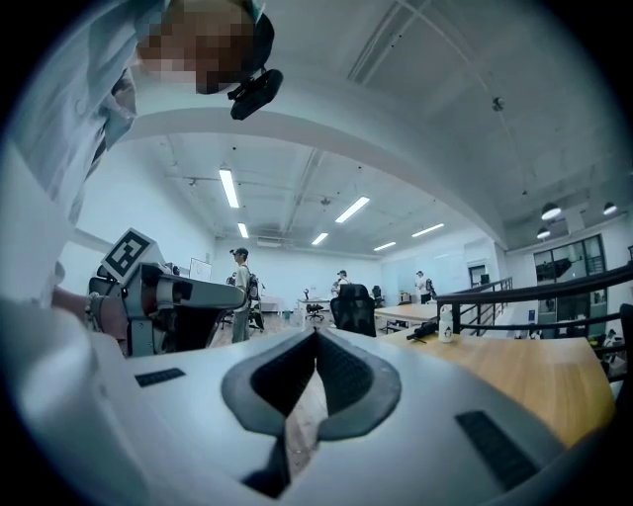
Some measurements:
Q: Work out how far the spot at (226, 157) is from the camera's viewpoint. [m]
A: around 2.265 m
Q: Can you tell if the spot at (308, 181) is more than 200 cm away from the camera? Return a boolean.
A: true
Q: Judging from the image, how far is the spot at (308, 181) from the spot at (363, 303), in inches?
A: around 107.9 in
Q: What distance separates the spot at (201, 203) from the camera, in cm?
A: around 333.2 cm
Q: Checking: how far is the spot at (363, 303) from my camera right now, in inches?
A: around 60.0 in
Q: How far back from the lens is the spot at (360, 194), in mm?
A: around 3846 mm
